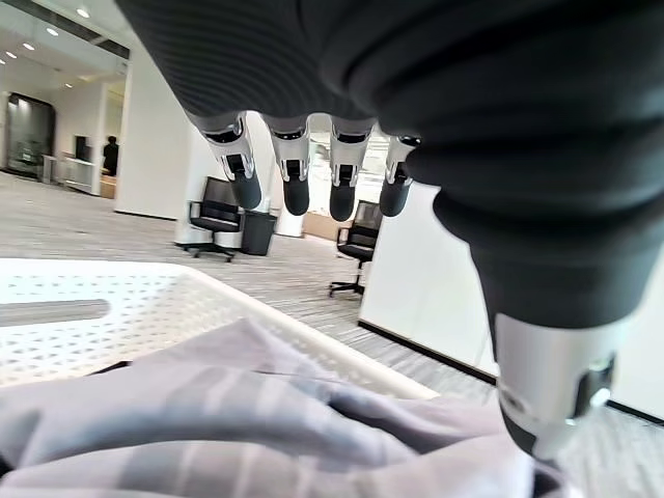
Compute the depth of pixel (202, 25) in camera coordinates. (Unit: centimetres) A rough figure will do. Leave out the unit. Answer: 6
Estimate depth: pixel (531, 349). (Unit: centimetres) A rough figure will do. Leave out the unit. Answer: 7
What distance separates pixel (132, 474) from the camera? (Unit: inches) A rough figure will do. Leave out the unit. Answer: 5
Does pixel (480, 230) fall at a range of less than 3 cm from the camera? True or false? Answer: false
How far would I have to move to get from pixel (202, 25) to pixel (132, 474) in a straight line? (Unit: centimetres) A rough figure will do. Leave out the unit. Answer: 15
